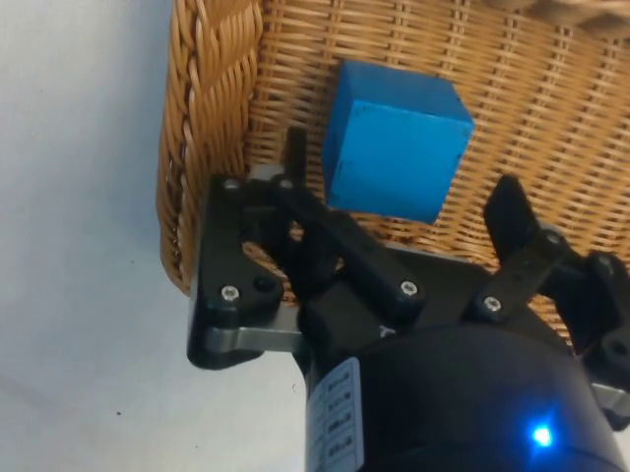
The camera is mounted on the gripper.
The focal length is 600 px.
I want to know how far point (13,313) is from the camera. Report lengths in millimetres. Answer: 379 mm
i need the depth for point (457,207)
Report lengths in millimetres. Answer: 323 mm
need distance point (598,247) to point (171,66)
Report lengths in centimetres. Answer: 25.3 cm
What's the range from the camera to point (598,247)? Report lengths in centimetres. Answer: 34.1 cm
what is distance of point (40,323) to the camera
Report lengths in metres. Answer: 0.385 m
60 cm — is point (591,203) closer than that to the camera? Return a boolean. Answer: true
